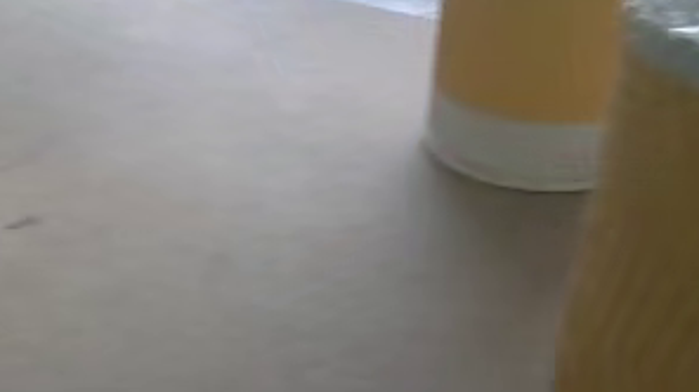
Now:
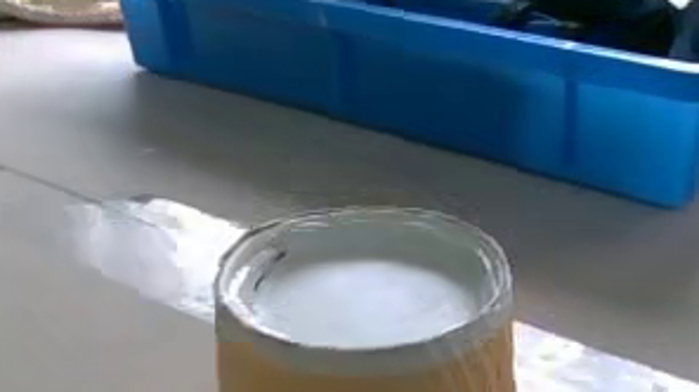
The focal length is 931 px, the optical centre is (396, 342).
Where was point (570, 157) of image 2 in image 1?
out of view
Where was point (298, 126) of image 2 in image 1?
out of view
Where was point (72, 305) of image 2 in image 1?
out of view
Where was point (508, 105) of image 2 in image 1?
out of view
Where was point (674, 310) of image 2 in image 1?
out of view
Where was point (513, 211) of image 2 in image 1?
out of view
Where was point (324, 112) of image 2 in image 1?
out of view
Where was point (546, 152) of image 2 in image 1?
out of view
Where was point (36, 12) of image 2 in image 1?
out of view
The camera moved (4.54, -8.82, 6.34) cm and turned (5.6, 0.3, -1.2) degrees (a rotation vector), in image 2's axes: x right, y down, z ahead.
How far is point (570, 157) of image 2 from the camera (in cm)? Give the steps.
Same point in image 1: out of view, so can't triangulate
Estimated depth ~ 36.9 cm
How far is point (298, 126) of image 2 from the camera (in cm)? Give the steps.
Same point in image 1: out of view, so can't triangulate
Estimated depth ~ 44.1 cm
